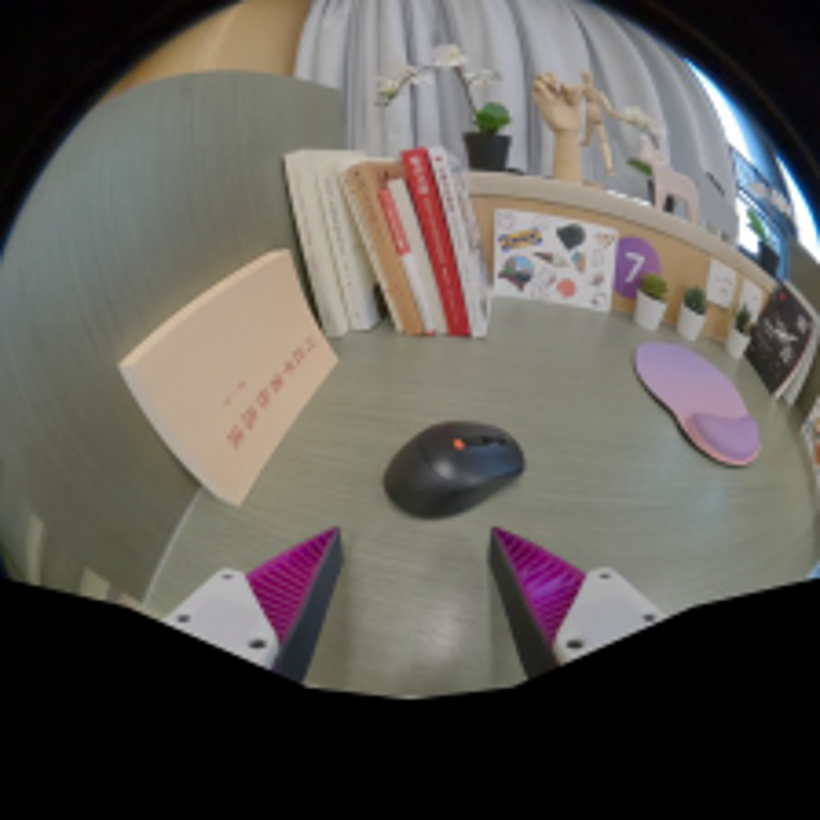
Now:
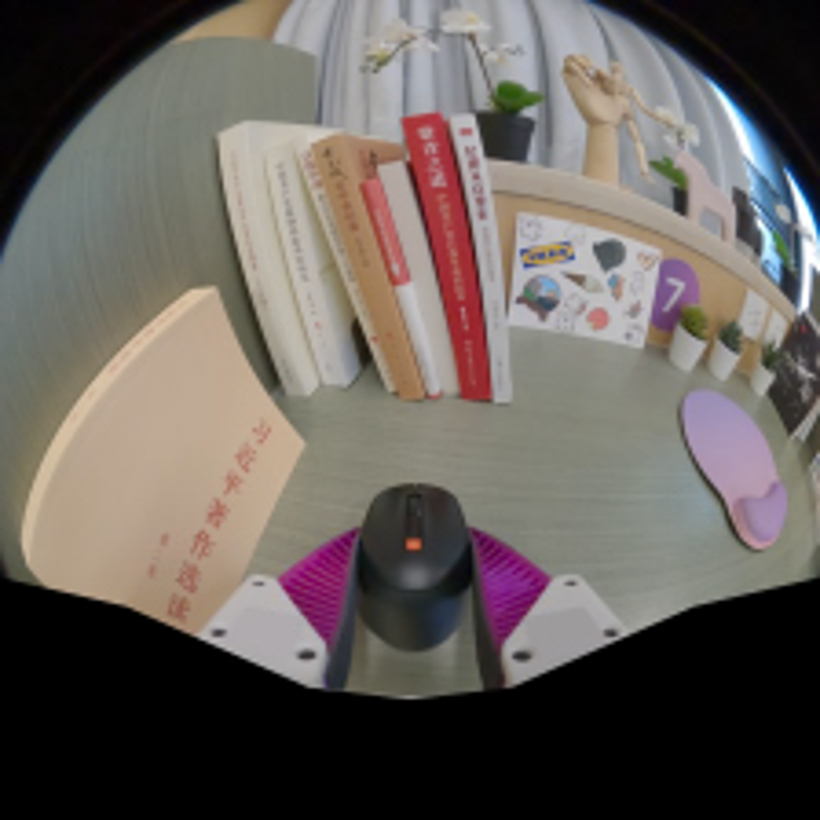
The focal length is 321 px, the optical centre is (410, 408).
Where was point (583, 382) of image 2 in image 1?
[547, 329]
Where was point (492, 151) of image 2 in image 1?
[476, 164]
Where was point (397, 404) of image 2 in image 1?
[404, 338]
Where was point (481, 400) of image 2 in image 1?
[462, 335]
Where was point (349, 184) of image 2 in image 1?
[371, 193]
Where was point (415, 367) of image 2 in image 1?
[415, 311]
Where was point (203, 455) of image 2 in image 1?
[274, 344]
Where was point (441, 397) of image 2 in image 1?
[434, 334]
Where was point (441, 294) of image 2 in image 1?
[430, 260]
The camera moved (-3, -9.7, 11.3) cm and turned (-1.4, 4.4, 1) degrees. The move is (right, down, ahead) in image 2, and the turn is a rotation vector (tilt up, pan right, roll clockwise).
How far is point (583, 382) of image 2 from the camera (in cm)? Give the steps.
Match in image 1: (547, 329)
Lens distortion: too large to triangulate
Estimated depth ≈ 31.2 cm
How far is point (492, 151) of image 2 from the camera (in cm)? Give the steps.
Match in image 1: (476, 164)
Lens distortion: too large to triangulate
Estimated depth ≈ 30.0 cm
